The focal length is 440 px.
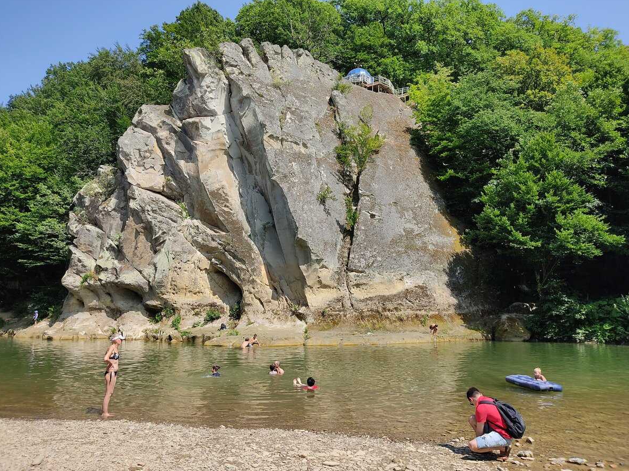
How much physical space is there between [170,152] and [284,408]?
84.9 feet

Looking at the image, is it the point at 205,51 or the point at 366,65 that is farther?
the point at 366,65

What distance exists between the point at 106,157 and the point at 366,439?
124 feet

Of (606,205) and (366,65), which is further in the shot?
(366,65)

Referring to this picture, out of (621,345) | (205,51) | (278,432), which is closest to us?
(278,432)

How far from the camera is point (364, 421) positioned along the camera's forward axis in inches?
386

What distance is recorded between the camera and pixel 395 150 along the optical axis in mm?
34114

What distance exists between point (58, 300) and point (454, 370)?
3340 cm

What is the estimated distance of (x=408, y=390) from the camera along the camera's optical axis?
503 inches

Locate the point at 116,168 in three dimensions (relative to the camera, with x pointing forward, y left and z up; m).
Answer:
(35.28, 16.00, 5.41)

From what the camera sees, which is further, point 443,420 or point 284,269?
point 284,269

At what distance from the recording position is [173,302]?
2896 centimetres

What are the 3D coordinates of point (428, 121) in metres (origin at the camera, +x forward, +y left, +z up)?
(35.08, -9.19, 9.12)

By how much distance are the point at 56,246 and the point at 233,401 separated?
1144 inches

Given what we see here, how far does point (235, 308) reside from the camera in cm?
2915

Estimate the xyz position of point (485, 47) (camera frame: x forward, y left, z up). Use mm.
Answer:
(43470, -17029, 18690)

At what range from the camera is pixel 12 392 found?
13.0 metres

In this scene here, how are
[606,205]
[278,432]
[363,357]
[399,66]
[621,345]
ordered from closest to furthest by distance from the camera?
[278,432] → [363,357] → [621,345] → [606,205] → [399,66]

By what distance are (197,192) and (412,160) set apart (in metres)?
16.5

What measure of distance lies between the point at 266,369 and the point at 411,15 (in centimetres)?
4167

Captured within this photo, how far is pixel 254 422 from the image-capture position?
982 centimetres

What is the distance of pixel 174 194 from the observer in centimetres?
3213

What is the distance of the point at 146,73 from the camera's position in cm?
4424
